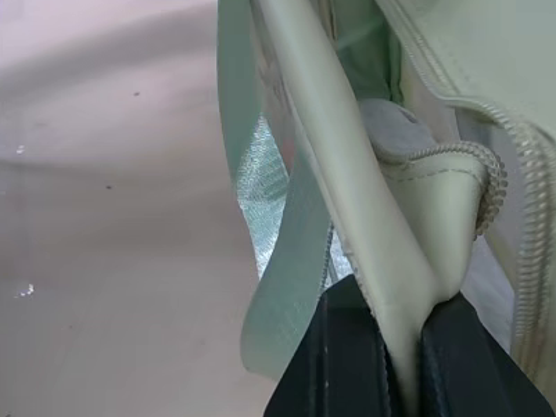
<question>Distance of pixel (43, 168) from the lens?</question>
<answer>About 0.366 m from the camera.</answer>
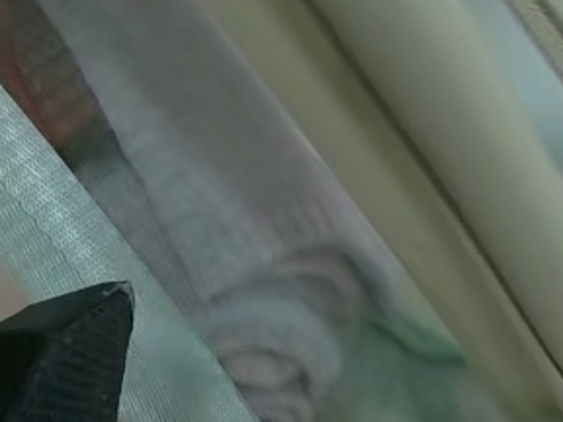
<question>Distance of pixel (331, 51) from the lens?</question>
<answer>About 0.089 m from the camera.</answer>
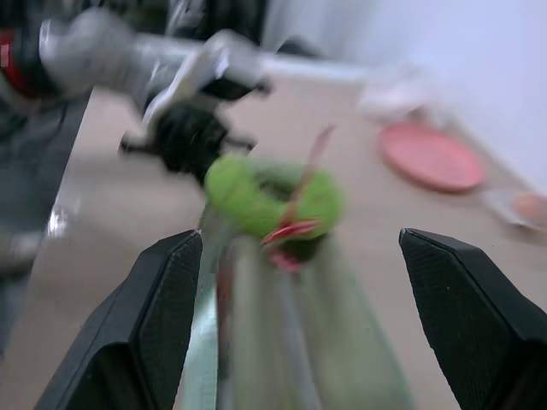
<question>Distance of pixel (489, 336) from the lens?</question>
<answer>About 0.064 m from the camera.</answer>
